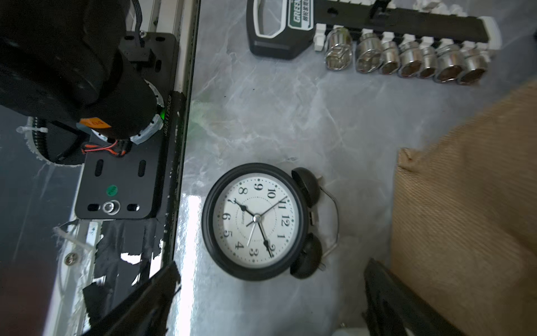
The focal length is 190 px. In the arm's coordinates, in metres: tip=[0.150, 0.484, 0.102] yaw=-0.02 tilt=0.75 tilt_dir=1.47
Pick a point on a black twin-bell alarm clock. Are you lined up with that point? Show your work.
Black twin-bell alarm clock: pixel (256, 221)
Going straight down, the gripper lands at: (263, 258)
Offset right in the image: about -0.007 m
Offset up in the image: about 0.026 m
Image right, in the arm's axes = (cos(yaw), sin(yaw)) = (cos(-0.02), sin(-0.02)) = (1.000, -0.020)
Image up, in the arm's axes = (-sin(yaw), cos(yaw)) = (0.020, 1.000)
Move = offset right * image right + offset up * image up = -0.007 * (1.000, -0.020) + 0.026 * (0.020, 1.000) = (-0.006, 0.026) m
Target = tip + move = (0.150, 0.484) + (-0.006, 0.026) = (0.144, 0.510) m
Length of the move = sqrt((-0.006)^2 + 0.026^2) = 0.027 m
Lined up (within 0.02 m)? 0.027 >= 0.02, so no
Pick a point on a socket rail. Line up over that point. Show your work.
Socket rail: pixel (406, 58)
Going straight down, the gripper lands at: (263, 258)
Offset right in the image: about 0.166 m
Offset up in the image: about 0.200 m
Image right, in the arm's axes = (cos(yaw), sin(yaw)) = (cos(-0.02), sin(-0.02)) = (1.000, -0.020)
Image up, in the arm's axes = (-sin(yaw), cos(yaw)) = (0.020, 1.000)
Move = offset right * image right + offset up * image up = 0.166 * (1.000, -0.020) + 0.200 * (0.020, 1.000) = (0.170, 0.197) m
Target = tip + move = (0.150, 0.484) + (0.170, 0.197) = (0.320, 0.681) m
Length of the move = sqrt(0.170^2 + 0.197^2) = 0.260 m
Lined up before the move (within 0.02 m)? 0.260 >= 0.02, so no
